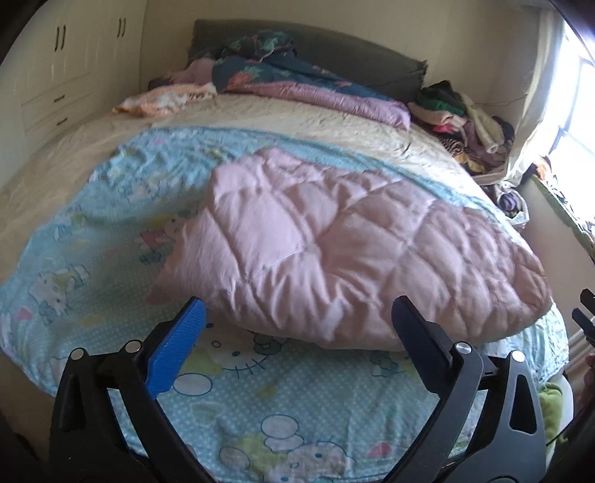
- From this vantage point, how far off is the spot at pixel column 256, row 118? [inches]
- About 29.4 in.
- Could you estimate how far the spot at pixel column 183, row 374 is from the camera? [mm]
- About 169 mm.
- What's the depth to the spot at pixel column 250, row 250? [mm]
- About 160 mm.
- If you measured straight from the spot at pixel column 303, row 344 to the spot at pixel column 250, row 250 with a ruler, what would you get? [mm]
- About 124 mm.
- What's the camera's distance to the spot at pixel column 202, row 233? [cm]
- About 15.6 cm.
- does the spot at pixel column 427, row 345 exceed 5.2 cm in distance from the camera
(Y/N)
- Y.
